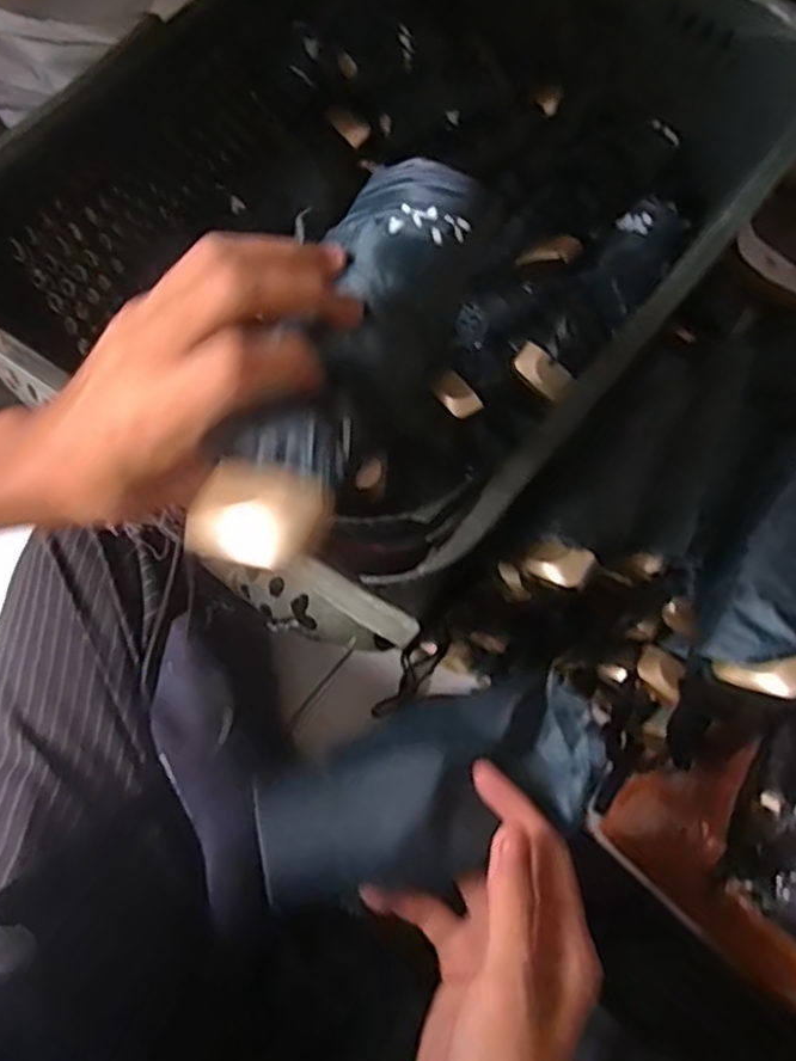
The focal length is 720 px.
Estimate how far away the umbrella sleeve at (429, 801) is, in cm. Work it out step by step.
Endpoints: (263, 880), (594, 713)
Real size ≈ 17.4 cm
Size in the image = √((594 - 263)² + (880 - 713)²) = 371 px
Depth = focal length · real size / size in the image = 720 · 17.4 / 371 = 33.8 cm
